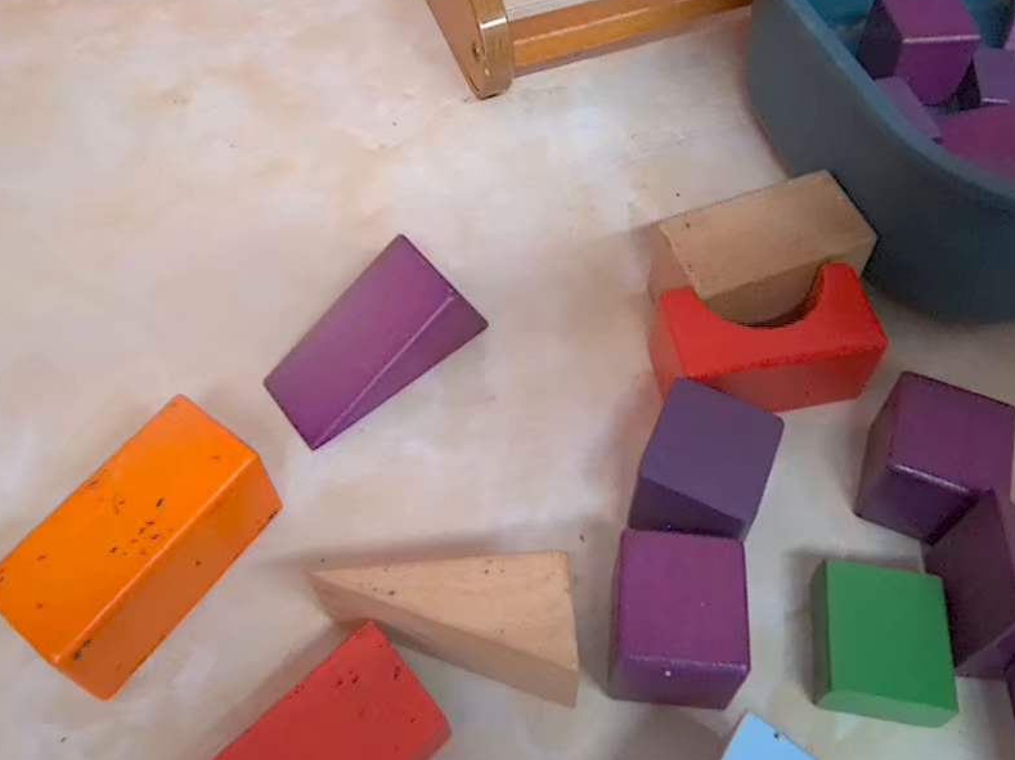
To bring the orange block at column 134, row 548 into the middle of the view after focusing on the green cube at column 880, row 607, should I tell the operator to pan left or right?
left

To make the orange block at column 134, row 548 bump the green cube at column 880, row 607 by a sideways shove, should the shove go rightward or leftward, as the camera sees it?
rightward

